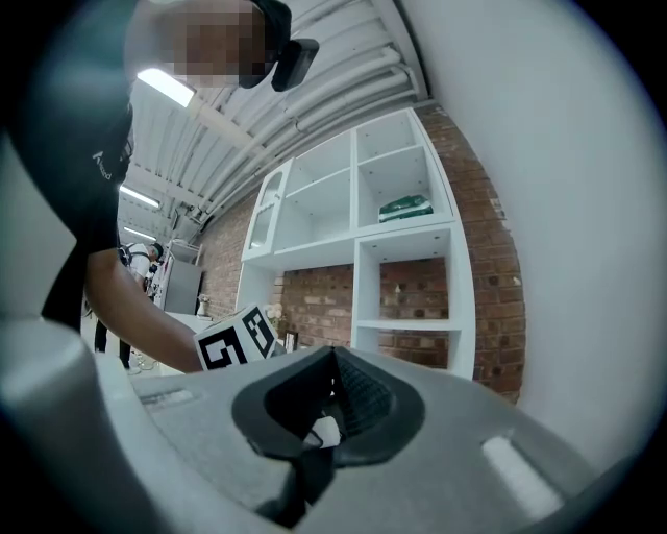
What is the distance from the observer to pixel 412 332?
605 millimetres

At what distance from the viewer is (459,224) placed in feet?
1.10

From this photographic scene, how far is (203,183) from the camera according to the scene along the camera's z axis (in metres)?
2.27

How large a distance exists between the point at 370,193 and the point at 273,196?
0.58m

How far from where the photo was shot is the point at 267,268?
100.5 cm

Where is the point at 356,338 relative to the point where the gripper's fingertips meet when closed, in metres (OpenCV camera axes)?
(0.068, 0.147, 0.300)

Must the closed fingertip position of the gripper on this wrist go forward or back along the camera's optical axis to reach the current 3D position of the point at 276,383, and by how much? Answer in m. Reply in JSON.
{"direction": "back", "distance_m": 0.050}

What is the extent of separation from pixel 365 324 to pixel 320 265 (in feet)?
1.67

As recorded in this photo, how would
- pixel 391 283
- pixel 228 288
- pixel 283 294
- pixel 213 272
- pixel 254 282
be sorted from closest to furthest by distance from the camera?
pixel 391 283 < pixel 254 282 < pixel 283 294 < pixel 228 288 < pixel 213 272

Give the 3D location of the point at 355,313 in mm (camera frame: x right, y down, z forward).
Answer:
(59, 134, 424)

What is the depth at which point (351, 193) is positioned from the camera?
552mm

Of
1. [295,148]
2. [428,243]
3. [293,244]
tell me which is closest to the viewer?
[428,243]

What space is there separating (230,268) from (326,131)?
6.002ft

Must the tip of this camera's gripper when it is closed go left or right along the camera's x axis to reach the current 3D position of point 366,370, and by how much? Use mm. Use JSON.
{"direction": "right", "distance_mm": 24}

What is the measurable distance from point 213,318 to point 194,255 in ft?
7.42

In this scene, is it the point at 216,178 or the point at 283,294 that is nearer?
the point at 283,294

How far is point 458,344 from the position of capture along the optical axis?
306mm

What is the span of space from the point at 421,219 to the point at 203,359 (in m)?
0.52

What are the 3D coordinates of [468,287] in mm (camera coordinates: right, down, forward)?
(308, 51, 297)

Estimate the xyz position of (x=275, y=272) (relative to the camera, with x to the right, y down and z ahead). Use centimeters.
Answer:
(-41.1, 5.2, 106.1)

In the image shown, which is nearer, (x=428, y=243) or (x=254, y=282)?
(x=428, y=243)

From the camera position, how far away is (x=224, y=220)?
238.4 centimetres

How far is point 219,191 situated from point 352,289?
276.5 cm

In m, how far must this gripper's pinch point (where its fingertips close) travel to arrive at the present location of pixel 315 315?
0.82

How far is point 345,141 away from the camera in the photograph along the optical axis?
29.40 inches

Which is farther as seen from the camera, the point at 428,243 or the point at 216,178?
the point at 216,178

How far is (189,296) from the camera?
2023mm
